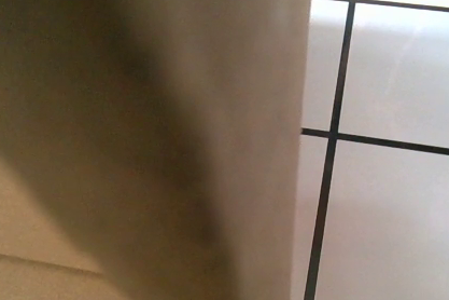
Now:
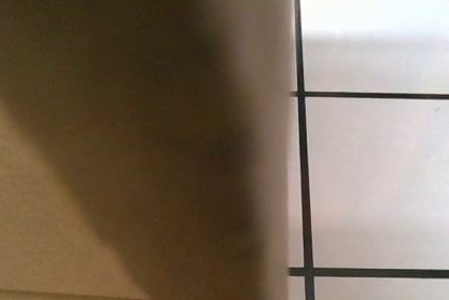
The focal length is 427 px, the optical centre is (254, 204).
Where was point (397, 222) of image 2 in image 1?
out of view
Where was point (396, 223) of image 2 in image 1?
out of view
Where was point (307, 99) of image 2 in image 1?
[340, 142]
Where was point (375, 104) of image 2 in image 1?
[420, 156]
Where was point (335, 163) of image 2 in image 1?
[362, 222]
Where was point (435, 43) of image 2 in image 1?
out of view
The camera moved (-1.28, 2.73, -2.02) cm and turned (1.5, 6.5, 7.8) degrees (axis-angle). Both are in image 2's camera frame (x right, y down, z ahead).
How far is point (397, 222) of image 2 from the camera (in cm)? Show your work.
Same point in image 1: out of view, so can't triangulate
Estimated depth: about 18.9 cm
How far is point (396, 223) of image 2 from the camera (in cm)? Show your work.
Same point in image 1: out of view, so can't triangulate
Estimated depth: about 18.9 cm
